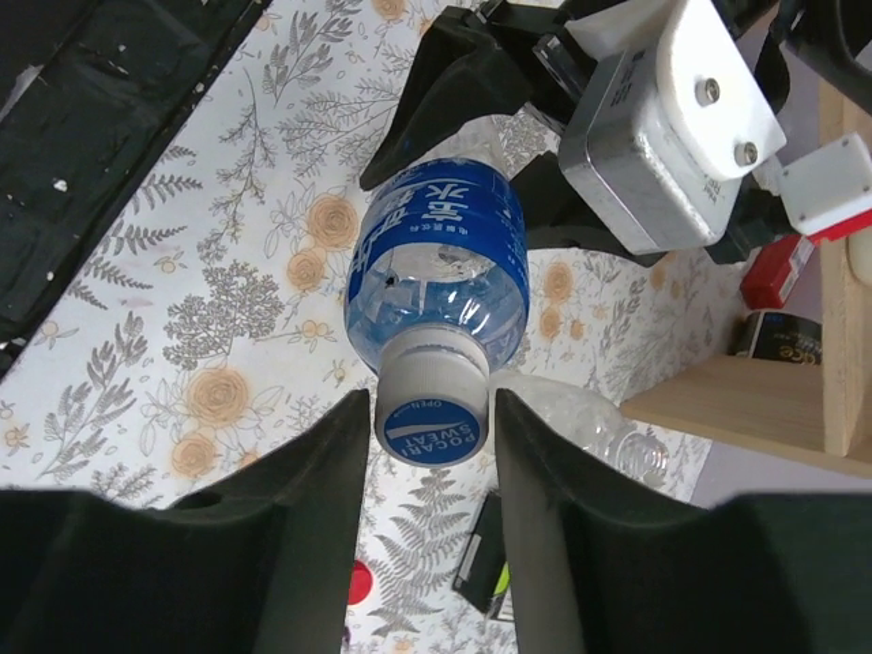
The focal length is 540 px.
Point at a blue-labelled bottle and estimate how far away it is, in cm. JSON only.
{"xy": [438, 299], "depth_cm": 15.5}
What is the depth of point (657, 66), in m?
0.11
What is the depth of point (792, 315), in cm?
66.7
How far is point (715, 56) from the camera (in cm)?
11.8
